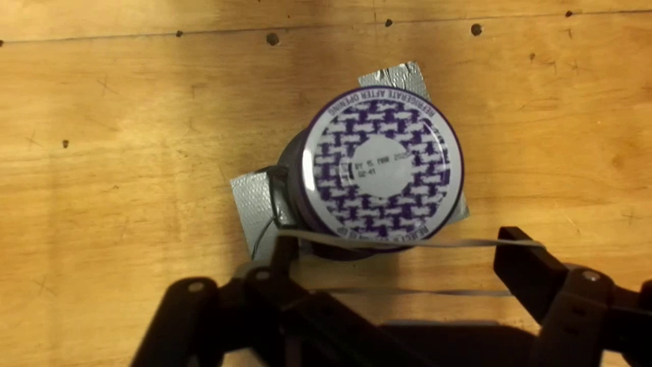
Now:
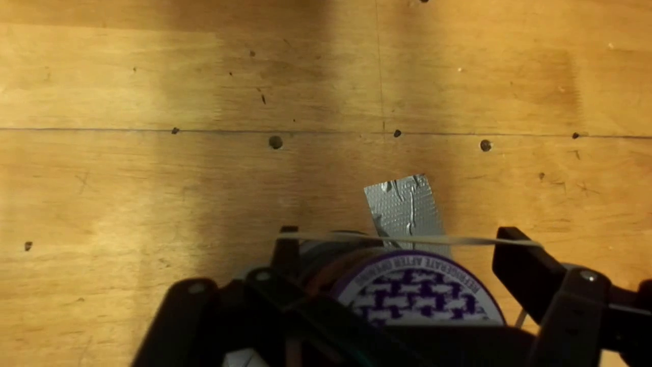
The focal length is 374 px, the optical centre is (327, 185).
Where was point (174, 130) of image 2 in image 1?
[178, 33]
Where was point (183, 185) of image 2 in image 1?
[191, 84]
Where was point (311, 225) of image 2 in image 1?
[311, 114]
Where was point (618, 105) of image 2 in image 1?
out of view
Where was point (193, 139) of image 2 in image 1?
[196, 41]
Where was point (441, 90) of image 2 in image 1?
out of view
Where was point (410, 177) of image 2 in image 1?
[402, 65]
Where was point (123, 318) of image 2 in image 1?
[152, 201]
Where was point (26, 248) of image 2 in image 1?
[64, 146]
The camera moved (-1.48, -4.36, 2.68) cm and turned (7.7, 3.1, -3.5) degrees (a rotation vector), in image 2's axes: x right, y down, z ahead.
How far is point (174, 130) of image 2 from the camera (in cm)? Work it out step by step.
In image 1: (178, 33)
Lens distortion: small
Without the rotation = (178, 33) rotated by (-7.7, -3.1, 3.5) degrees = (169, 77)
Parallax in y = 77 - 130 = -53 px
Pixels from centre = 77 - 185 = -108 px
Depth = (focal length * move down - pixels from centre * move ahead) / parallax = (374 * (-4.36) - (-108) * 2.68) / (-53) = (-1630.64 - (-289.44)) / (-53) = -1341.2 / (-53) = 25.3 cm
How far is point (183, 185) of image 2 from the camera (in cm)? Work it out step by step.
In image 1: (191, 84)
Lens distortion: small
Without the rotation = (191, 84) rotated by (-7.7, -3.1, 3.5) degrees = (177, 126)
Parallax in y = 126 - 185 = -59 px
Pixels from centre = 126 - 185 = -59 px
Depth = (focal length * move down - pixels from centre * move ahead) / parallax = (374 * (-4.36) - (-59) * 2.68) / (-59) = (-1630.64 - (-158.12)) / (-59) = -1472.52 / (-59) = 25.0 cm
